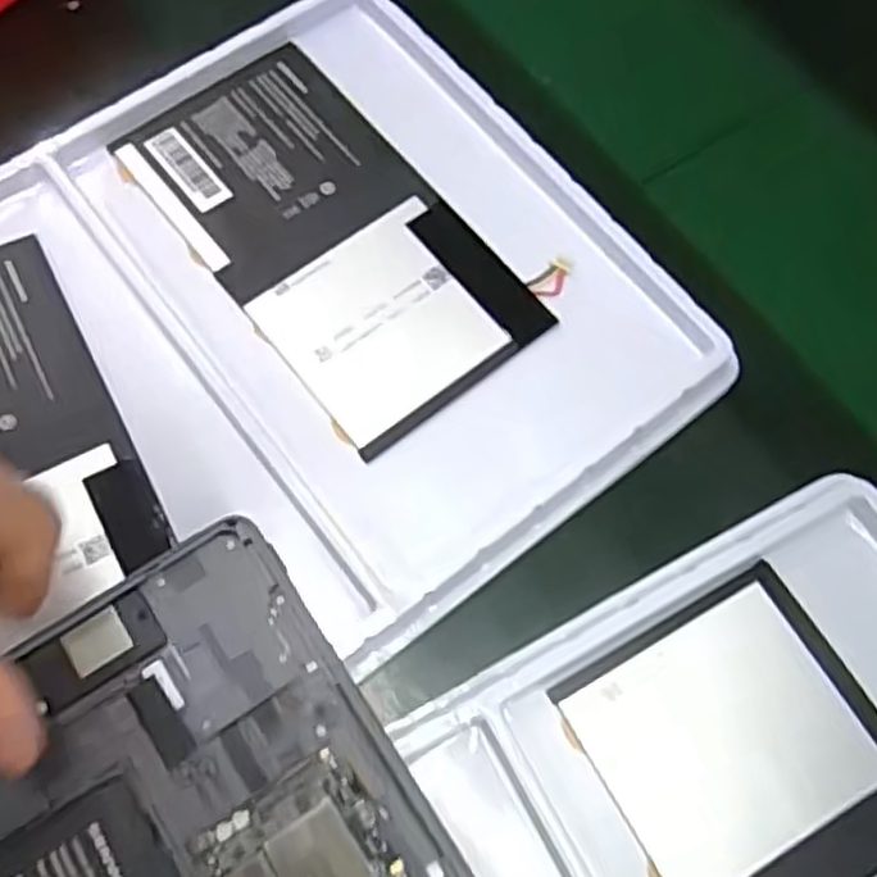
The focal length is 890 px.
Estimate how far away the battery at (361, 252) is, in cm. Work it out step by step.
Edges: (209, 86), (460, 396)
Actual size ≈ 15.8 cm
Size in pixels = √((460 - 209)² + (396 - 86)²) = 399 px
Distance from the camera = focal length · actual size / size in pixels = 890 · 15.8 / 399 = 35.2 cm
